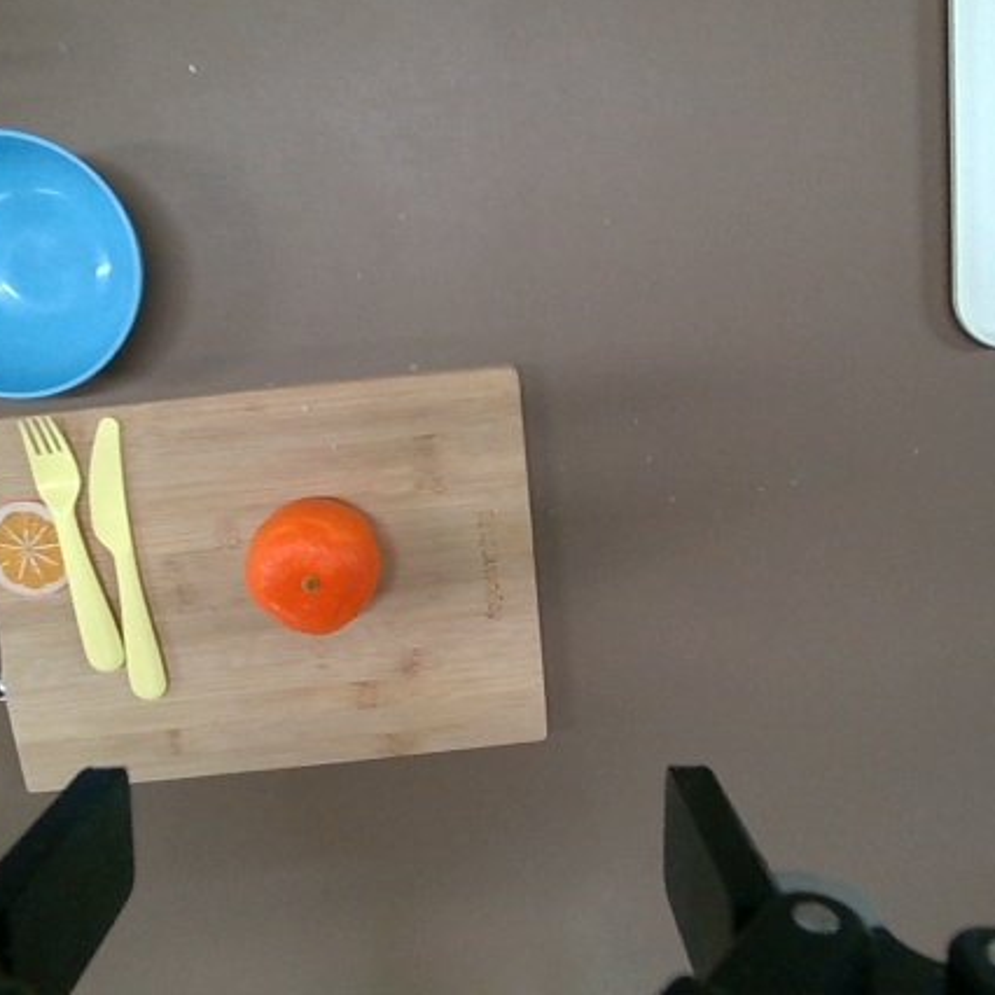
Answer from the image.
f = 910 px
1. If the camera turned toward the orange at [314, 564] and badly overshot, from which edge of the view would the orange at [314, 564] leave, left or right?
Right
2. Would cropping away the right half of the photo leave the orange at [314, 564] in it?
Yes
